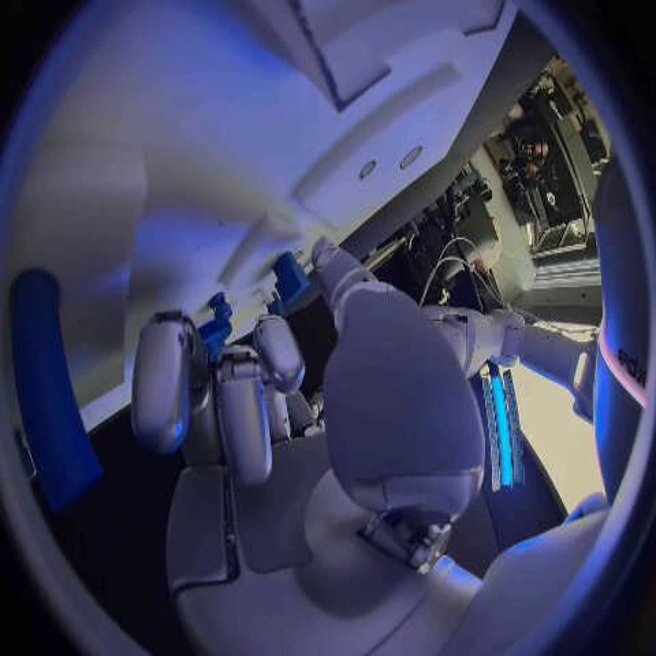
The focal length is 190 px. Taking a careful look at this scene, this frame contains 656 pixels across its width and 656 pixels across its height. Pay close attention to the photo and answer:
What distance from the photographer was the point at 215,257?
0.09 meters

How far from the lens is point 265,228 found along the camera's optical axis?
0.10 meters

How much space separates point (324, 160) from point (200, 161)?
63 millimetres

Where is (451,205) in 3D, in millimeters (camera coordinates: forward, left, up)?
(505, -457, 350)

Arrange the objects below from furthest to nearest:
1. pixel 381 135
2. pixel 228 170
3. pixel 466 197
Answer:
pixel 466 197, pixel 381 135, pixel 228 170

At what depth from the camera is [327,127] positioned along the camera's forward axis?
6.3cm

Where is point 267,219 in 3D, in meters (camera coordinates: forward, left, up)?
(0.095, 0.032, 0.050)

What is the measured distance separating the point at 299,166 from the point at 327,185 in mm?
21

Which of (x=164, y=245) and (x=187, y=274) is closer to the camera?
(x=164, y=245)

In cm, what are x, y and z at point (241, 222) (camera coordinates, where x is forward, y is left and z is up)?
(8.4, 4.2, 4.4)

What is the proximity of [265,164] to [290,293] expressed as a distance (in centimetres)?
7.9

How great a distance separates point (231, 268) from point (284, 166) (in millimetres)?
63

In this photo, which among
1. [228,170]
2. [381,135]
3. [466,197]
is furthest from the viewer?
[466,197]

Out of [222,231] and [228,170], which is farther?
[222,231]

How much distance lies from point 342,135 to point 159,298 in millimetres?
118

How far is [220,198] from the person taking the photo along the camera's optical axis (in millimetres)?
62

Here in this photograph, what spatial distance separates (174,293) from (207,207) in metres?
0.05

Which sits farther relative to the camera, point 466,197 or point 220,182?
point 466,197

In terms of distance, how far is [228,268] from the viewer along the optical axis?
0.11m

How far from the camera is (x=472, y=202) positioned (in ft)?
3.11

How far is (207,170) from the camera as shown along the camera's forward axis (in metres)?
0.05

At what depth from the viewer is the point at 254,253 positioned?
4.13 inches

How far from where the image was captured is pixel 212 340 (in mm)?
159
